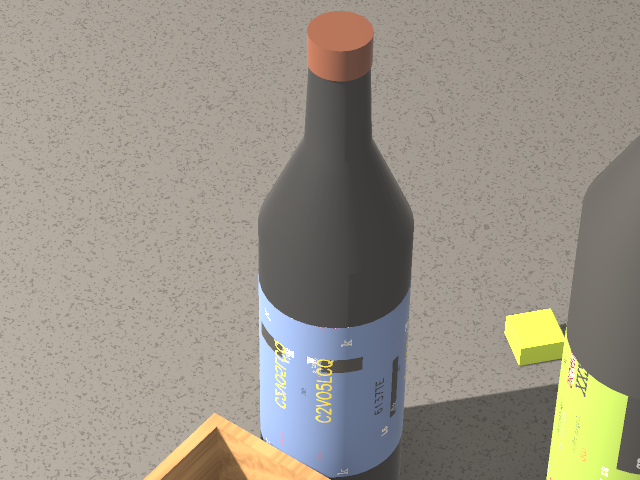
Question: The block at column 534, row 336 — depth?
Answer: Roughly 47.0 inches.

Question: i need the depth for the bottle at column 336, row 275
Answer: Depth: 38.7 inches.

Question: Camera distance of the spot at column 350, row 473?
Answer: It's roughly 42.6 inches from the lens.

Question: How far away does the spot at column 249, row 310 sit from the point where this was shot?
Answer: About 48.4 inches from the camera.

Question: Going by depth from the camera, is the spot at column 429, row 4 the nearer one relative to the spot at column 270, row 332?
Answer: no

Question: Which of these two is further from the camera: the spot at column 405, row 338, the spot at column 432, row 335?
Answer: The farther one is the spot at column 432, row 335.

